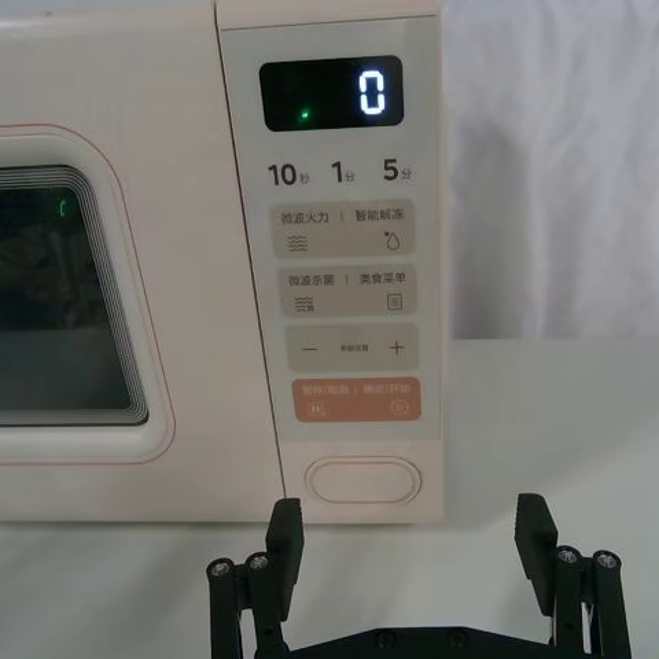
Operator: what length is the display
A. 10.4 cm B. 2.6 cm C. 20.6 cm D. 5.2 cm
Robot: D.
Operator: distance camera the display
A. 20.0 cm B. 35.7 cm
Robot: A.
